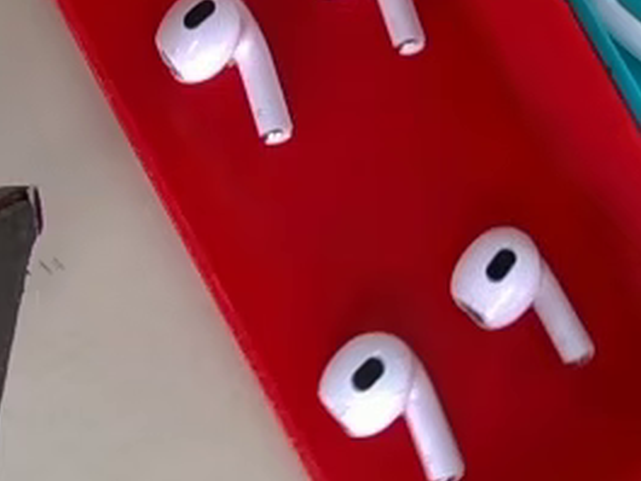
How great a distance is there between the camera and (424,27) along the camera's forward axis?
22.7cm

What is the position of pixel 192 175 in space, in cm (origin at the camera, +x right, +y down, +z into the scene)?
(-2.8, -1.5, 21.1)

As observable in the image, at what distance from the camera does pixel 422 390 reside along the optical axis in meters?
0.208

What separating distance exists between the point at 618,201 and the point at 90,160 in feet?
0.399

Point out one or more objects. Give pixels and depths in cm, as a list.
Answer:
- red tray (361, 259): 21.8 cm

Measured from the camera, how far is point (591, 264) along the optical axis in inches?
9.04

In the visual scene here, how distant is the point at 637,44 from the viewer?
23.4 centimetres

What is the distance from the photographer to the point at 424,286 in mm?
221

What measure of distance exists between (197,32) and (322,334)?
0.072m

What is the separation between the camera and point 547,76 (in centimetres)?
21.9

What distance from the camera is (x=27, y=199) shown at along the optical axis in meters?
0.104

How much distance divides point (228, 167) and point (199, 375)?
4.7cm

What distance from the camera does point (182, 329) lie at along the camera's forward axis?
0.217 metres

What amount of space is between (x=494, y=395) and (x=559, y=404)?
0.052 feet

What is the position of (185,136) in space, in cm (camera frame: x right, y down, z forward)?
(-3.0, -2.3, 21.2)
